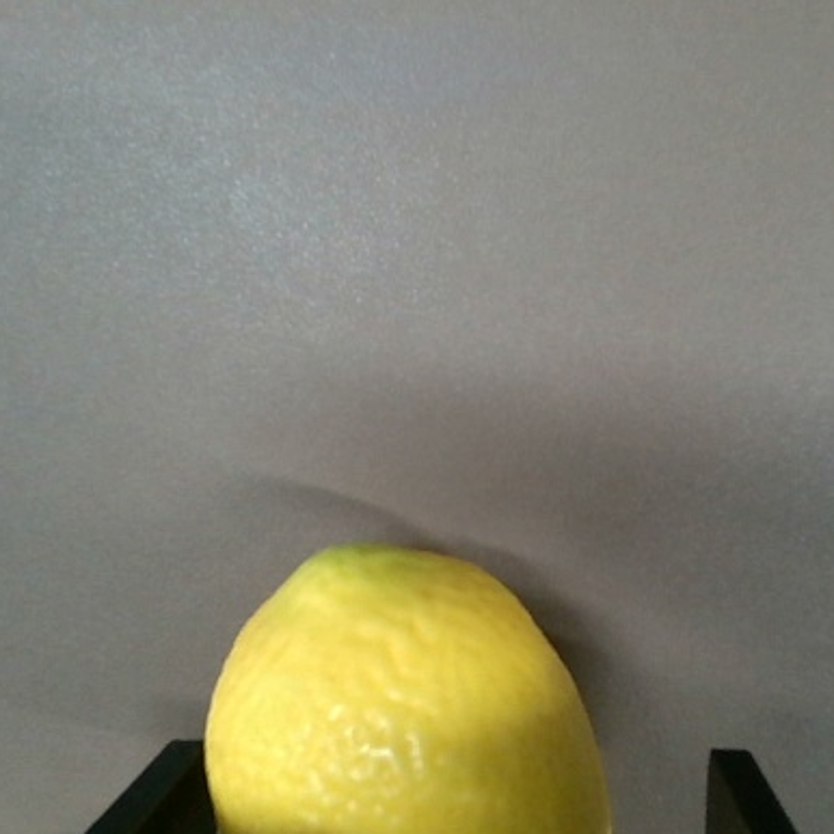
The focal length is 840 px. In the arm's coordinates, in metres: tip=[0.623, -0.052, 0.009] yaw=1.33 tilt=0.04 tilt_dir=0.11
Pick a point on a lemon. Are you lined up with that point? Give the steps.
Lemon: at (407, 761)
Where the gripper would land: (462, 788)
Error right in the image ≈ -0.005 m
Error up in the image ≈ 0.025 m
Image right, in the arm's axes = (cos(yaw), sin(yaw)) = (cos(1.33), sin(1.33)) = (0.238, 0.971)
Image up, in the arm's axes = (-sin(yaw), cos(yaw)) = (-0.971, 0.238)
Move = error right × image right + error up × image up = -0.005 × (0.238, 0.971) + 0.025 × (-0.971, 0.238) = (-0.025, 0.001) m
New position = tip + move = (0.623, -0.052) + (-0.025, 0.001) = (0.598, -0.051) m
Length of the move = √((-0.025)² + 0.001²) = 0.025 m
Lined up (within 0.02 m)? 0.025 ≥ 0.02, so no
